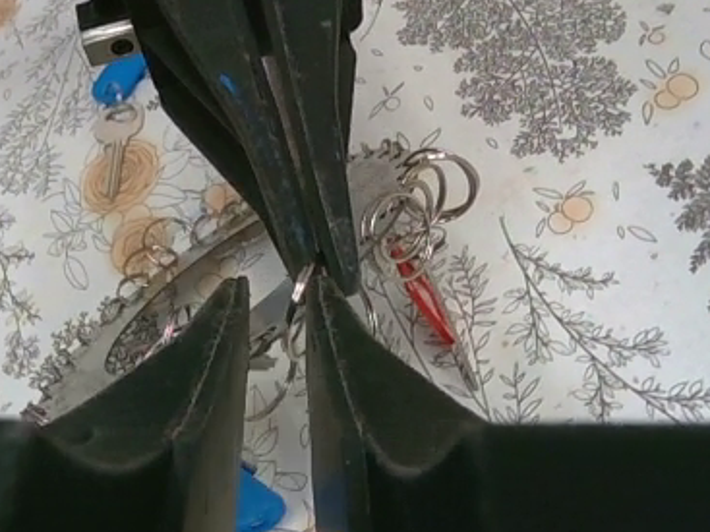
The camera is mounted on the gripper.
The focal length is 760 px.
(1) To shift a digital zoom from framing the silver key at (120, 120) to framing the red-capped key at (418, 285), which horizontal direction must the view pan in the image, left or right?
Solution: right
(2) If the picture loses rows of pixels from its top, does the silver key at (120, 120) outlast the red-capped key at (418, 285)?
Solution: no
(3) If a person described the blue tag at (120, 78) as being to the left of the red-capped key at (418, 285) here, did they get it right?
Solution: yes
